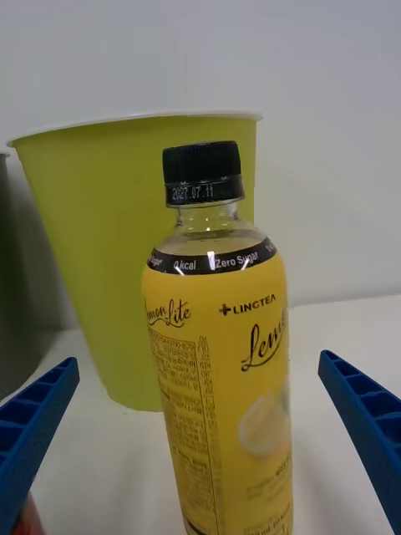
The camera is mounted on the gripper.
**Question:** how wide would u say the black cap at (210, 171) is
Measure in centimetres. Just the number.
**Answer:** 2.1

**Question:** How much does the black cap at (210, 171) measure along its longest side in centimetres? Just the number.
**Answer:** 3.0

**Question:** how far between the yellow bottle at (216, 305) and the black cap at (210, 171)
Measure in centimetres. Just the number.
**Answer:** 4.8

